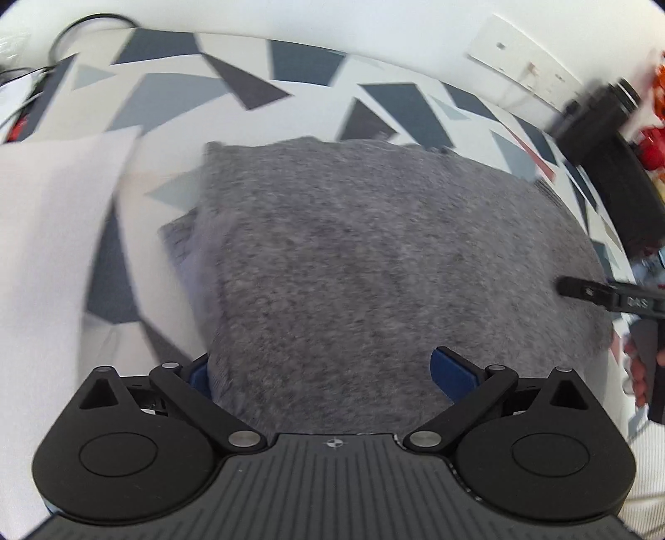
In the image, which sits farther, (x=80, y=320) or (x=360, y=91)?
(x=360, y=91)

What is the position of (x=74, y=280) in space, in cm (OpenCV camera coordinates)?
(-14.6, 0.2, 12.9)

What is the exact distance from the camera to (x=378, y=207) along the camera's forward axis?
0.645 feet

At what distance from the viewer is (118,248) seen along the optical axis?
0.497ft

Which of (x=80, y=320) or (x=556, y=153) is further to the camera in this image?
(x=556, y=153)

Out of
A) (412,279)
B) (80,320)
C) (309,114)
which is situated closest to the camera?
(80,320)

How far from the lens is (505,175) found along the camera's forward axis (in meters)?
0.28

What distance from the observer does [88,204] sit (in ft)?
0.49

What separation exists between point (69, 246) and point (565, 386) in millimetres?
248

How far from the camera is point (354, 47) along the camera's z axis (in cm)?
33.6

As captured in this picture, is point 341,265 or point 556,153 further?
point 556,153

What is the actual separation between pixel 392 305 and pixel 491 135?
344mm

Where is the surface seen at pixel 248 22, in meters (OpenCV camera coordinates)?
(-0.105, -0.317, 0.277)

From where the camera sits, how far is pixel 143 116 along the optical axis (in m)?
0.20

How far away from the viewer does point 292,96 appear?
0.26 meters

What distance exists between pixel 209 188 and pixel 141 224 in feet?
0.16

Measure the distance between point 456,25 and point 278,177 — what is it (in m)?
0.38

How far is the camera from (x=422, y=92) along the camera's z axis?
1.124 feet

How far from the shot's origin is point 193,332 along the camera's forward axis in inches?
5.83

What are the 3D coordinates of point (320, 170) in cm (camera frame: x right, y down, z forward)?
(-0.9, -7.2, 19.9)

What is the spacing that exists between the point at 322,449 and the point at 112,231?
0.18m

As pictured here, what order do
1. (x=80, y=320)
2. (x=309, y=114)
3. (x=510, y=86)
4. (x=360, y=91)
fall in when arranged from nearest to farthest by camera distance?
1. (x=80, y=320)
2. (x=309, y=114)
3. (x=360, y=91)
4. (x=510, y=86)

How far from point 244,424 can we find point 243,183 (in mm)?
145
